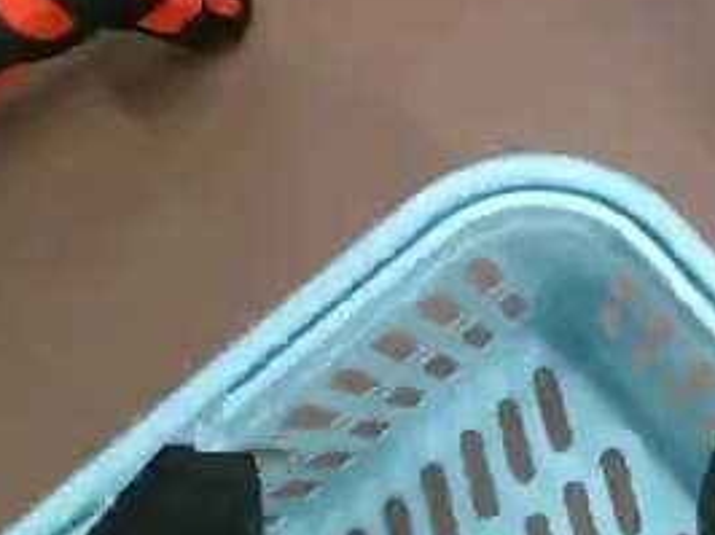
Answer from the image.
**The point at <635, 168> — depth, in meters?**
0.477

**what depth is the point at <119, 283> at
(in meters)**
0.529

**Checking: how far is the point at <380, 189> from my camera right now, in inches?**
19.9

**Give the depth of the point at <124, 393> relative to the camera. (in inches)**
20.5

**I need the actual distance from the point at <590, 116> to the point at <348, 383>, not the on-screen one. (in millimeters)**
200

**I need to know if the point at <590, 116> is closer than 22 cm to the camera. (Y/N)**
N

